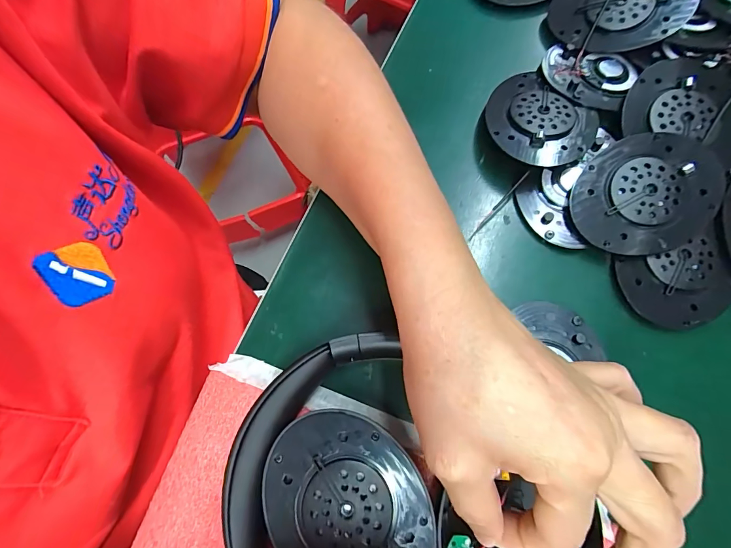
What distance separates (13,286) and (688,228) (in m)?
0.33

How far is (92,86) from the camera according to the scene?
0.555 ft

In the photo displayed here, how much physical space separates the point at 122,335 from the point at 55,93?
0.345 feet

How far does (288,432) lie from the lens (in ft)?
0.62

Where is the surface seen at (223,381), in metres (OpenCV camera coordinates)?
(-0.082, 0.062, 0.222)

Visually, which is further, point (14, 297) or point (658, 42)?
point (658, 42)

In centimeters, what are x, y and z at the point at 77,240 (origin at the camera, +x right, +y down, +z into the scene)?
(-12.3, -1.4, 16.4)

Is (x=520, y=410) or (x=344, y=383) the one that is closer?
(x=520, y=410)

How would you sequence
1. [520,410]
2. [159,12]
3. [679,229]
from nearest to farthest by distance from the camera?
[520,410]
[159,12]
[679,229]

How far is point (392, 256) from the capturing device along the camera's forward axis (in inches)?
6.43

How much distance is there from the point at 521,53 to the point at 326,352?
24.9 cm

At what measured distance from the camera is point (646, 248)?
0.23 m

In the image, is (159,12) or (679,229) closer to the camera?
(159,12)

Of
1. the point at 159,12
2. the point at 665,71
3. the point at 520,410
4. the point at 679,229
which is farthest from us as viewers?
the point at 665,71

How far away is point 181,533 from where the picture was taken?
204 millimetres

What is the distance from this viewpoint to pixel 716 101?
0.777 feet

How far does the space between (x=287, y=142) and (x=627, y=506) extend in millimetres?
243

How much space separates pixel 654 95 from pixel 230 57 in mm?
256

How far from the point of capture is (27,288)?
14.8 cm

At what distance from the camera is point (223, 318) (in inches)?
11.41

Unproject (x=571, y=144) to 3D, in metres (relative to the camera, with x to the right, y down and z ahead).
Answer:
(0.127, -0.080, 0.237)

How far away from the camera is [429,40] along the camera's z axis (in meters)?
0.29

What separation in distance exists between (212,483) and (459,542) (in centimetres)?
13.1
